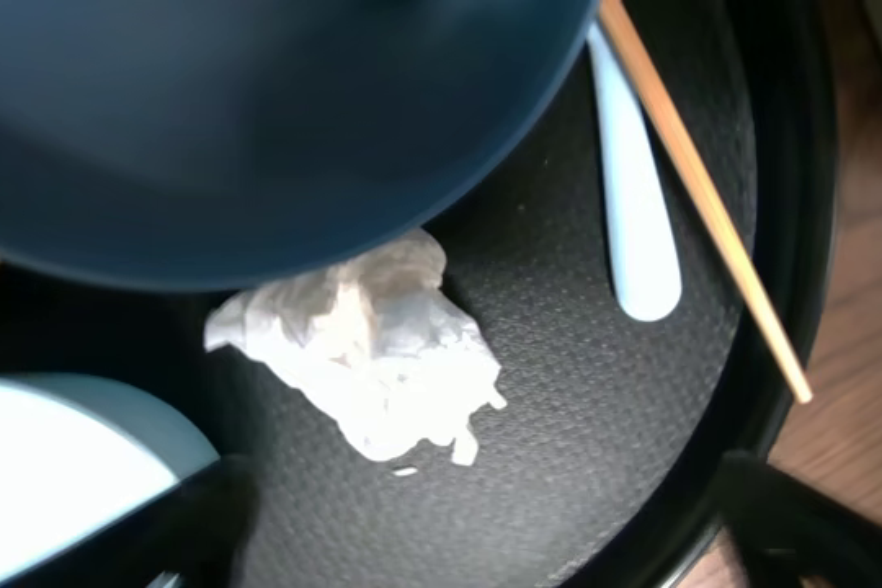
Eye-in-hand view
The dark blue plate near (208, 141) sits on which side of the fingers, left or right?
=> left
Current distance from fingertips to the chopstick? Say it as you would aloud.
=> eleven centimetres
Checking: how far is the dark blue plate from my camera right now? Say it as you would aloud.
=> sixteen centimetres
